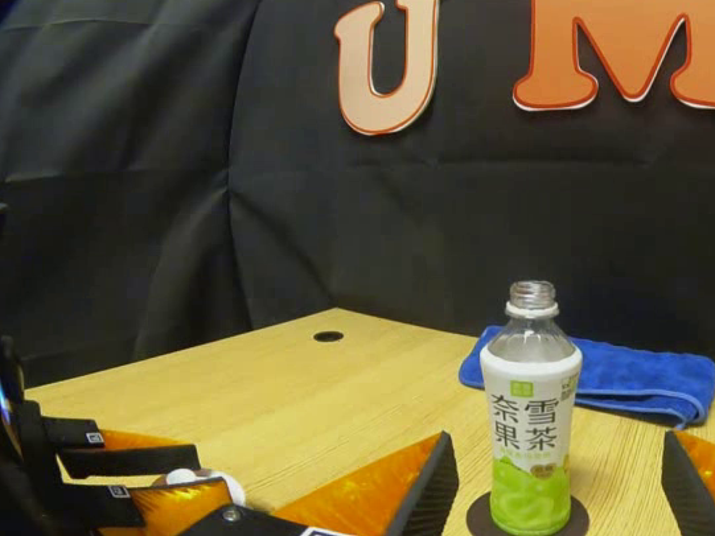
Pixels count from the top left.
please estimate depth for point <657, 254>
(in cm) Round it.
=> Roughly 44 centimeters.
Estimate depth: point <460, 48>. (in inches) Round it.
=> I'd estimate 23 inches.
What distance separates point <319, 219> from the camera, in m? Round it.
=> 0.86 meters.
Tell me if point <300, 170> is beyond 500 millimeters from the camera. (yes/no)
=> yes
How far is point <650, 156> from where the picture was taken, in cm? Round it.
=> Roughly 42 centimeters from the viewpoint.
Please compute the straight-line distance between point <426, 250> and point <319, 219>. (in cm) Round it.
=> Around 26 centimeters, point to point.
